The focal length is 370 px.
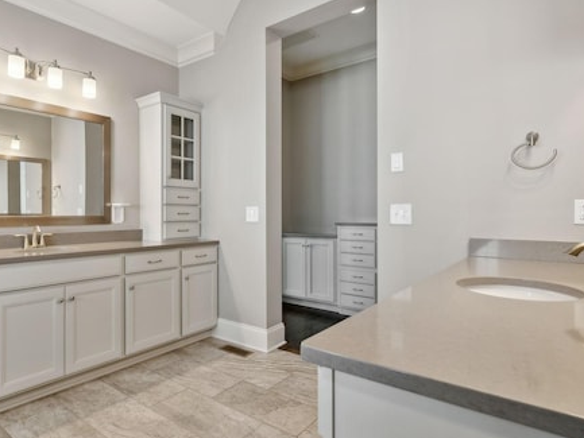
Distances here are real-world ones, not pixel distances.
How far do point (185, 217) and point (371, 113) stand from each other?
253 cm

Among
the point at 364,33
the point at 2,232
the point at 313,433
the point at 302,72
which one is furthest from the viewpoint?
the point at 302,72

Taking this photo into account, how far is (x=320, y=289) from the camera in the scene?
4.10m

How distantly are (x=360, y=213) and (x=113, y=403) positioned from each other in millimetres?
3318

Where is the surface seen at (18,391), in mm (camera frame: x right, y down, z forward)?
(-1519, 958, 1854)

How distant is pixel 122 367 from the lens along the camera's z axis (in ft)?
8.08

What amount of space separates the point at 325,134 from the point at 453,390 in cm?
443

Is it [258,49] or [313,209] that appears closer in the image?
[258,49]

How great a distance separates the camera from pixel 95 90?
2708 mm

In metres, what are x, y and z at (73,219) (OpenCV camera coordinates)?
(-1.69, 0.00, 2.63)

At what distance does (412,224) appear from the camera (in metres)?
2.26

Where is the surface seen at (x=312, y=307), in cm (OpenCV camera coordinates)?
(20, 101, 424)

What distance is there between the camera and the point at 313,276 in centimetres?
416

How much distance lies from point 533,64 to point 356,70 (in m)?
2.77

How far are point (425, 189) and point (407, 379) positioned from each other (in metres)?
1.80

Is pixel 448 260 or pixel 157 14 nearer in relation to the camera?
pixel 448 260

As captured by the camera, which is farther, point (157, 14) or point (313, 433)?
point (157, 14)

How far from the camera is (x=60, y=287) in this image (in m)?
2.05

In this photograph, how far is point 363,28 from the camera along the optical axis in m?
3.86

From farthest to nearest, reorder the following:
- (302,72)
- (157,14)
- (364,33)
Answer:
(302,72) > (364,33) > (157,14)

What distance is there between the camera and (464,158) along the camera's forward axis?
83.6 inches

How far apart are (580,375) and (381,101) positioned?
2.04 meters

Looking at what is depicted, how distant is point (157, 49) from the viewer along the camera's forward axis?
323 centimetres
